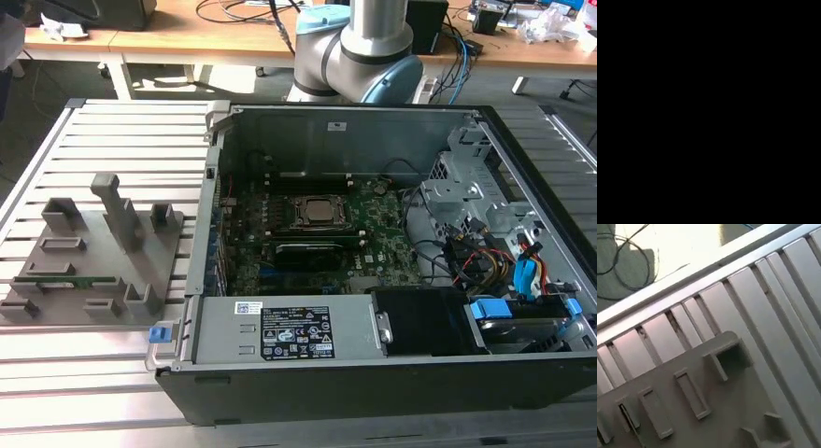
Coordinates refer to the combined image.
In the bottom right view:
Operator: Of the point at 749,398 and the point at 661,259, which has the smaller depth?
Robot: Looks like the point at 749,398.
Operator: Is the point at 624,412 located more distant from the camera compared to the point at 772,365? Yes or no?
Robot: no
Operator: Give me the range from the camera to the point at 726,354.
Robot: Maybe 36.4cm.
